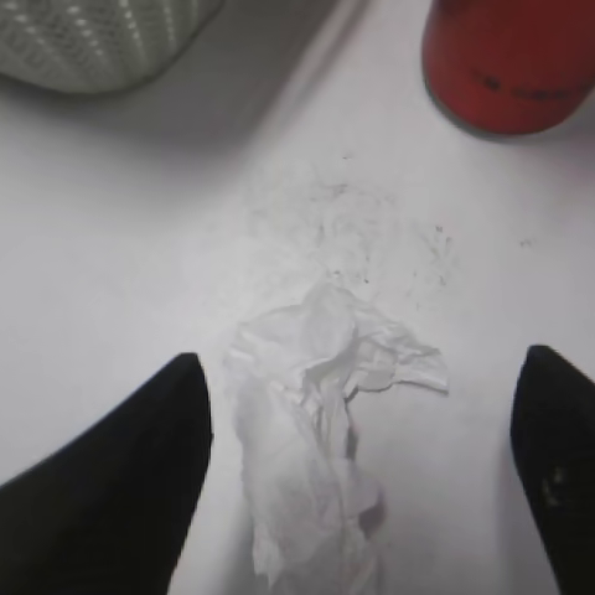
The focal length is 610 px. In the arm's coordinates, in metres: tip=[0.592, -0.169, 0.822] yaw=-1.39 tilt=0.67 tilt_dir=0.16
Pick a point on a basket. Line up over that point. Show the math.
Basket: at (83, 44)
Going straight down, the gripper lands at: (361, 409)
Gap right in the picture ≈ -0.063 m
Gap up in the picture ≈ 0.081 m
Picture right, in the arm's axes = (cos(yaw), sin(yaw)) = (cos(-1.39), sin(-1.39)) = (0.180, -0.984)
Picture up, in the arm's axes = (-sin(yaw), cos(yaw)) = (0.984, 0.180)
Move = gap right × picture right + gap up × picture up = -0.063 × (0.180, -0.984) + 0.081 × (0.984, 0.180) = (0.068, 0.077) m
Goal = tip + move = (0.592, -0.169) + (0.068, 0.077) = (0.660, -0.092) m
Distance to move = √(0.068² + 0.077²) = 0.103 m
Lined up before the move (within 0.02 m)? 0.103 ≥ 0.02, so no
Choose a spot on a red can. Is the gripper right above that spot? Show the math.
Red can: at (532, 63)
Going straight down, the gripper lands at: (361, 409)
Gap right in the picture ≈ 0.041 m
Gap up in the picture ≈ 0.079 m
Picture right, in the arm's axes = (cos(yaw), sin(yaw)) = (cos(-1.39), sin(-1.39)) = (0.180, -0.984)
Picture up, in the arm's axes = (-sin(yaw), cos(yaw)) = (0.984, 0.180)
Move = gap right × picture right + gap up × picture up = 0.041 × (0.180, -0.984) + 0.079 × (0.984, 0.180) = (0.085, -0.026) m
Goal = tip + move = (0.592, -0.169) + (0.085, -0.026) = (0.677, -0.195) m
Distance to move = √(0.085² + (-0.026)²) = 0.089 m
Lined up (within 0.02 m)? 0.089 ≥ 0.02, so no
